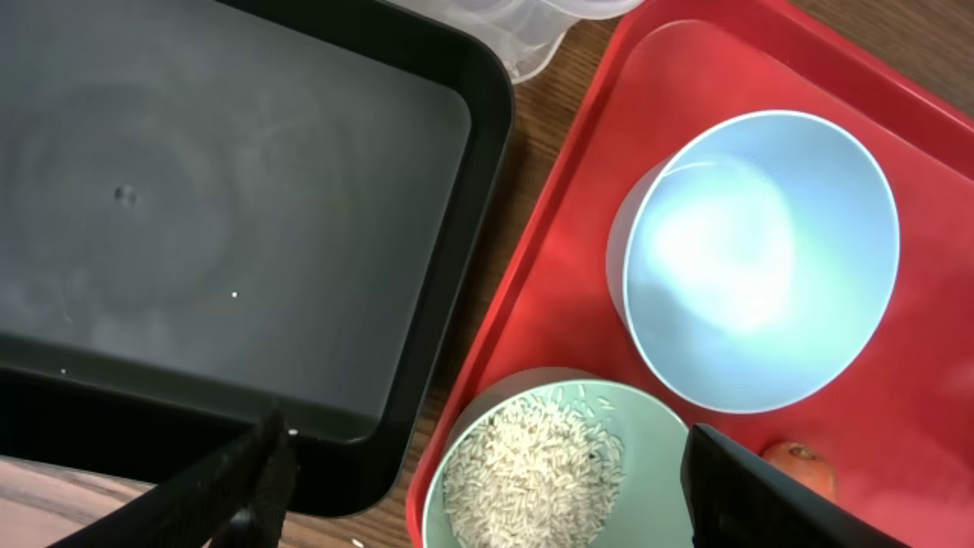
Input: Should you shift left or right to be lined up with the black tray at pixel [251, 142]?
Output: I'm going with left.
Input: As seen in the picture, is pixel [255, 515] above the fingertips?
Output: No.
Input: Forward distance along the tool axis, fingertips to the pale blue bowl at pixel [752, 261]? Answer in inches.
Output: Still 5.9 in.
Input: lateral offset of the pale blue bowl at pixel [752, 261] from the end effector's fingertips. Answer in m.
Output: I'd say 0.130 m right.
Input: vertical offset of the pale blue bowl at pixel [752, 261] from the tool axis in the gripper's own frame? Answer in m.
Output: Shift 0.028 m down.
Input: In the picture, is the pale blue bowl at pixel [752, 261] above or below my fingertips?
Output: In the picture, the pale blue bowl at pixel [752, 261] is above the fingertips.
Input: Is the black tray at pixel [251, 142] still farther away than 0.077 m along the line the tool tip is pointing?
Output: Yes.
